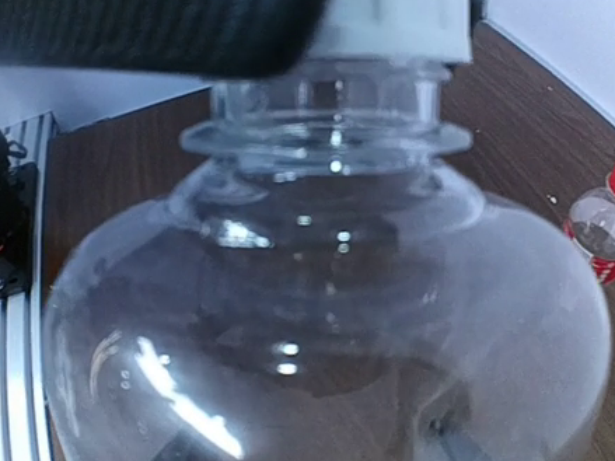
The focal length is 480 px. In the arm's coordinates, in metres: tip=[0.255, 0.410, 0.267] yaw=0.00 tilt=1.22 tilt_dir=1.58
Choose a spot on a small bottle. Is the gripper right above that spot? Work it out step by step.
Small bottle: pixel (605, 227)
Where the gripper would land: below the picture
Gap right in the picture ≈ 0.196 m
Gap up in the picture ≈ 0.156 m
Picture right, in the arm's axes = (cos(yaw), sin(yaw)) = (cos(0.00), sin(0.00)) = (1.000, 0.000)
Picture up, in the arm's axes = (-sin(yaw), cos(yaw)) = (0.000, 1.000)
Move = gap right × picture right + gap up × picture up = 0.196 × (1.000, 0.000) + 0.156 × (0.000, 1.000) = (0.196, 0.156) m
Target = tip + move = (0.255, 0.410) + (0.196, 0.156) = (0.451, 0.566) m
Distance to move = √(0.196² + 0.156²) = 0.251 m
Lined up (within 0.02 m)? 0.251 ≥ 0.02, so no
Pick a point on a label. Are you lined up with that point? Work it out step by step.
Label: pixel (608, 271)
Where the gripper would land: below the picture
Gap right in the picture ≈ 0.206 m
Gap up in the picture ≈ 0.140 m
Picture right, in the arm's axes = (cos(yaw), sin(yaw)) = (cos(0.00), sin(0.00)) = (1.000, 0.000)
Picture up, in the arm's axes = (-sin(yaw), cos(yaw)) = (0.000, 1.000)
Move = gap right × picture right + gap up × picture up = 0.206 × (1.000, 0.000) + 0.140 × (0.000, 1.000) = (0.206, 0.140) m
Target = tip + move = (0.255, 0.410) + (0.206, 0.140) = (0.461, 0.550) m
Distance to move = √(0.206² + 0.140²) = 0.249 m
Lined up (within 0.02 m)? 0.249 ≥ 0.02, so no
